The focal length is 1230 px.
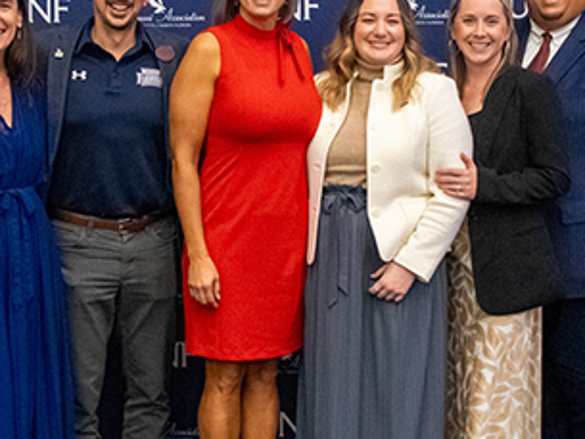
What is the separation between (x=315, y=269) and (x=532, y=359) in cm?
67

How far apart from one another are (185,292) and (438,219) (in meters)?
0.73

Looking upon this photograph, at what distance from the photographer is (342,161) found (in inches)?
131

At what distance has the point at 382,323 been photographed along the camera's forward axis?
10.9ft

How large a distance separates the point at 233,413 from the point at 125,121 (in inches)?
34.5

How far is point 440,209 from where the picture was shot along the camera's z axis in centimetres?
329

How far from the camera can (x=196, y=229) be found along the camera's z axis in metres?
3.32

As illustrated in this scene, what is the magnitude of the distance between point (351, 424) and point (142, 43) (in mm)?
1215

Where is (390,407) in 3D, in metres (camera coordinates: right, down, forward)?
(0.26, 0.51, 3.32)

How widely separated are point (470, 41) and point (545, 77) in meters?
0.23

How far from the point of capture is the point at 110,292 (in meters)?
3.50

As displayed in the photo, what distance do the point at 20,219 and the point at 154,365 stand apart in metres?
0.80

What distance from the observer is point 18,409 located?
9.65 ft

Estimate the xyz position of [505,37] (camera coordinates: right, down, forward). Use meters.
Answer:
(0.59, -0.51, 3.46)

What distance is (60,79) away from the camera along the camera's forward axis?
3.34m

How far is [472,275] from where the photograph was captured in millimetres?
3457

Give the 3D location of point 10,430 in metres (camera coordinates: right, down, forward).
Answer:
(-0.68, 0.51, 2.92)

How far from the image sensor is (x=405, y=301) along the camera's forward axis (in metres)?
3.32
